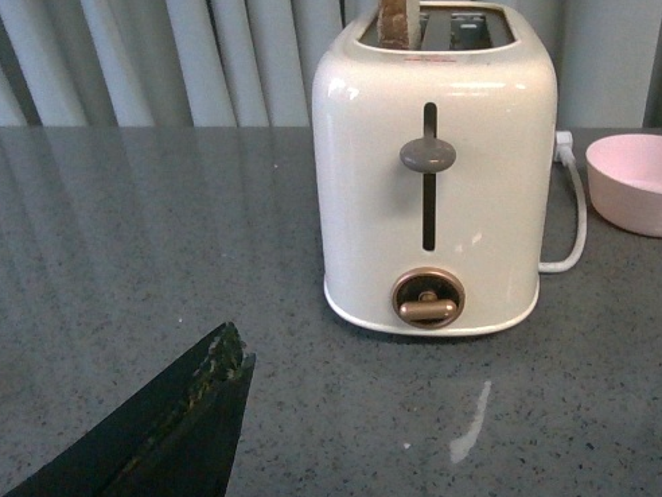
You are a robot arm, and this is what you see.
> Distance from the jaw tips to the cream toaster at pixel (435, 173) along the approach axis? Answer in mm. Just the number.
148
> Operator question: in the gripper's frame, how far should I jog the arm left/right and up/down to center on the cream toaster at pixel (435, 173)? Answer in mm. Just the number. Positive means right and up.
(4, -38)
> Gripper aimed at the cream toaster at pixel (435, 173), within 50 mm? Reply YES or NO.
YES
